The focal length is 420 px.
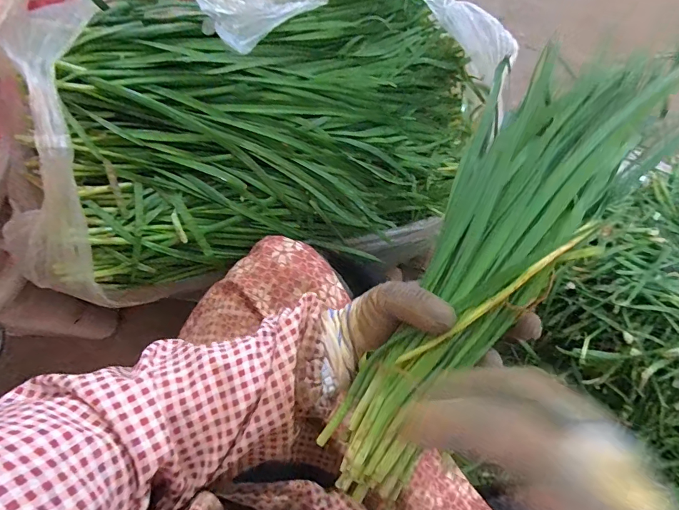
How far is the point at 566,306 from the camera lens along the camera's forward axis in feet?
2.311

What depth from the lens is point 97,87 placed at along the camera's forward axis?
0.398 metres

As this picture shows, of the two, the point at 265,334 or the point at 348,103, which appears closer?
the point at 265,334

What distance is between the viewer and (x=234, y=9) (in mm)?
394

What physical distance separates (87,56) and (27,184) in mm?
149

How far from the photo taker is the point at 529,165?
0.324m

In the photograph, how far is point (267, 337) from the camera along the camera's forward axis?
0.331 m

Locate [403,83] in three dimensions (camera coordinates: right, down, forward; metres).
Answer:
(0.080, -0.214, 0.521)

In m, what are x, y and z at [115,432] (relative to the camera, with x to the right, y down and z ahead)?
(-0.137, 0.109, 0.259)

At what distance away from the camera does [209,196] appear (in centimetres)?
45.4

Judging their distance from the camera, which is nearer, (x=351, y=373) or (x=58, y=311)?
(x=351, y=373)

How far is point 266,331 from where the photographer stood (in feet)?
1.099

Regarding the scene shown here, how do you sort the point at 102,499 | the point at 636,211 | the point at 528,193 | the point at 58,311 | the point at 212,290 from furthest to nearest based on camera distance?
the point at 636,211 → the point at 58,311 → the point at 212,290 → the point at 528,193 → the point at 102,499

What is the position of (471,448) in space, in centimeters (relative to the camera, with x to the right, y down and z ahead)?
(5.0, 7.3, 15.8)

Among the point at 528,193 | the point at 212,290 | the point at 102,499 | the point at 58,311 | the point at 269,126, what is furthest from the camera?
the point at 58,311

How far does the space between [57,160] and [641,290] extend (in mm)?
775

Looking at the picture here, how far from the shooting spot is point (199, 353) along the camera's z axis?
31.3 cm

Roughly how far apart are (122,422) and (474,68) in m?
0.519

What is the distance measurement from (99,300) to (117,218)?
0.088 meters

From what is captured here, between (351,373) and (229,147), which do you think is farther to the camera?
(229,147)

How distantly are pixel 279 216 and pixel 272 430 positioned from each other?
24.6 centimetres

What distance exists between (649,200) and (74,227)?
0.835 m

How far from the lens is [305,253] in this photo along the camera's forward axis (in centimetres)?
44.3
